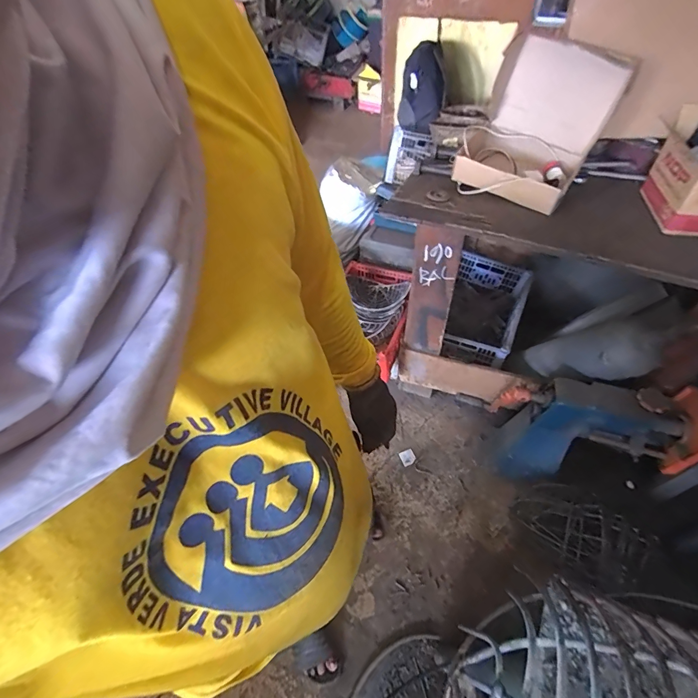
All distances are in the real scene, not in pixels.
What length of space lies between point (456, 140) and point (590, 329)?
2.320 feet

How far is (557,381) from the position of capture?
1052mm

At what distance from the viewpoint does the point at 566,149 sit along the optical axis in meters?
0.972

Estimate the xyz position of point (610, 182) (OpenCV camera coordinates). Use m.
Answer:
(0.693, -0.441, 1.021)

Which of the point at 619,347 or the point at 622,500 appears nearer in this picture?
the point at 619,347

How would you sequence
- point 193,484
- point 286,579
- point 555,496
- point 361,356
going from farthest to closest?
point 555,496
point 361,356
point 286,579
point 193,484

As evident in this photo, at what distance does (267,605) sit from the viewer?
260 mm

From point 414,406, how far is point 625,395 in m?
0.678

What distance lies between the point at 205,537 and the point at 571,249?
840 millimetres

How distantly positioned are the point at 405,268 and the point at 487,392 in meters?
0.564

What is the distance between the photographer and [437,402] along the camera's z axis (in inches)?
58.02

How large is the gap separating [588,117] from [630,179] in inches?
8.73

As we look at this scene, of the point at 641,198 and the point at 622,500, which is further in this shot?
the point at 622,500

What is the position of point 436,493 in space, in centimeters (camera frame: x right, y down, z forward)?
(28.9, 47.4, 126.4)

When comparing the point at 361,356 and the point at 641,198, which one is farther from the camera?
the point at 641,198

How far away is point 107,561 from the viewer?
0.581 ft

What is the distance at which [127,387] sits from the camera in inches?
5.28

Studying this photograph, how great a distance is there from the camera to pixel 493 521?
1.185 meters

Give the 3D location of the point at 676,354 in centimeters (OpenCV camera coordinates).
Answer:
(83.0, 1.3, 97.7)

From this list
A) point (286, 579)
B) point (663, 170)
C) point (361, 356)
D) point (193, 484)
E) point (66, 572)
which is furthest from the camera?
point (663, 170)

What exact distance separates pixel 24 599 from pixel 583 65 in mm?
1203

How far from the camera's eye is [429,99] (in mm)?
1412

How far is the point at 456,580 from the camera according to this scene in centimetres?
110.2
